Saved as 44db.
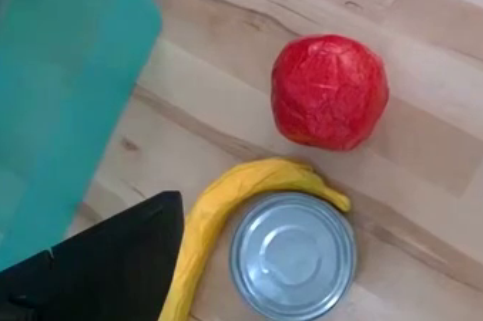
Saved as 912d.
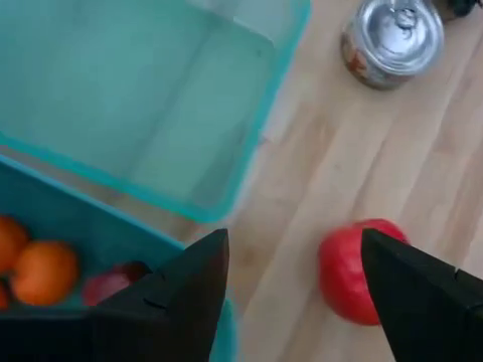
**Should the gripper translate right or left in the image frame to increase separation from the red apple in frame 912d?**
right

